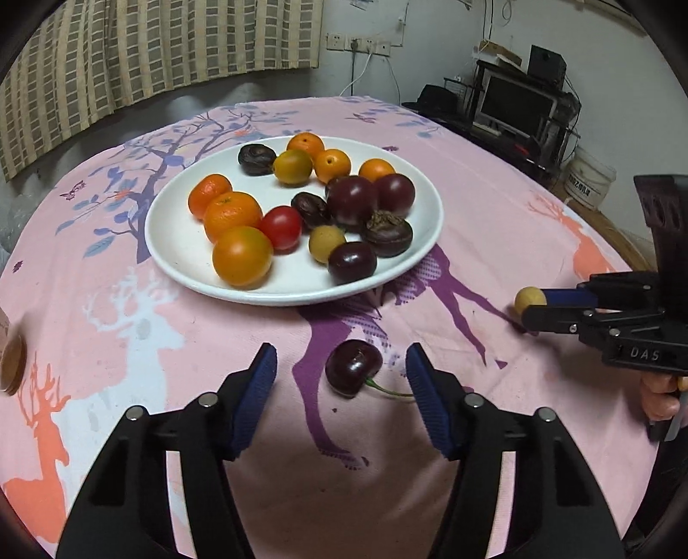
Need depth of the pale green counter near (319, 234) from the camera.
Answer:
can't see any pale green counter
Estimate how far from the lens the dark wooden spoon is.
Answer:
not in frame
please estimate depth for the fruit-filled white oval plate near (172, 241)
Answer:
17.7 centimetres
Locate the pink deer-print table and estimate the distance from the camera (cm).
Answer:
(494, 241), 23.0 centimetres
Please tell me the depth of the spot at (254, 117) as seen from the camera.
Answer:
45.1 centimetres
